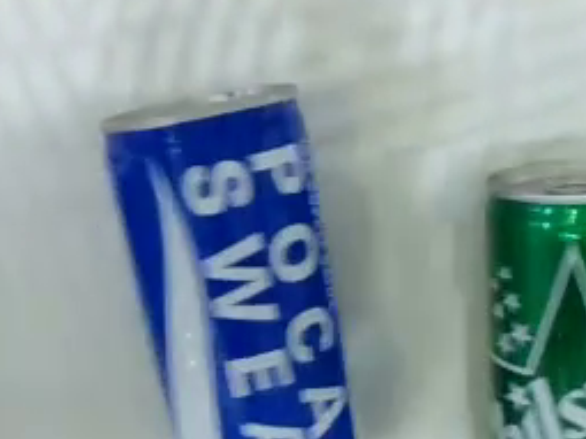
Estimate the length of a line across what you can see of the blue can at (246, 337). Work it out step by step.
True size ~ 4.6 cm
Opposite edges: (156, 356), (336, 320)
Size in the image = sqrt((336 - 156)**2 + (356 - 320)**2) = 184 px
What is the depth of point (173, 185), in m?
0.18
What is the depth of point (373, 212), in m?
0.25
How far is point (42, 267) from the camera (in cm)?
23.5
